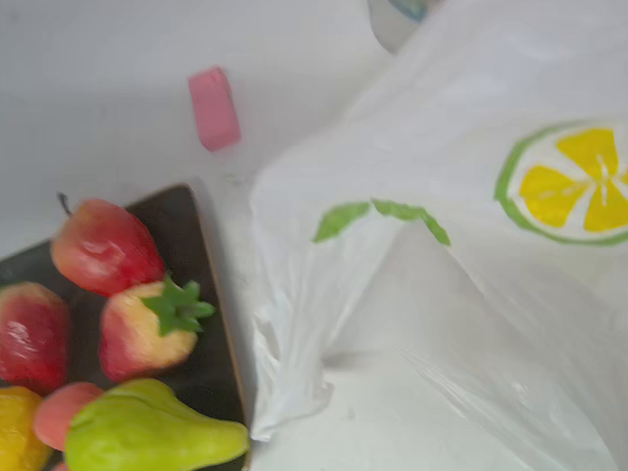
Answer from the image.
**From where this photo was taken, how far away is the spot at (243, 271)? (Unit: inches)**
Approximately 11.6 in.

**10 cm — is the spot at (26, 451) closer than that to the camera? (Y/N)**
N.

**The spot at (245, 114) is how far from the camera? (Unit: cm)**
Approximately 33.9 cm.

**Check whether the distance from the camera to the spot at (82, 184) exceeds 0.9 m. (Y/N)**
N.

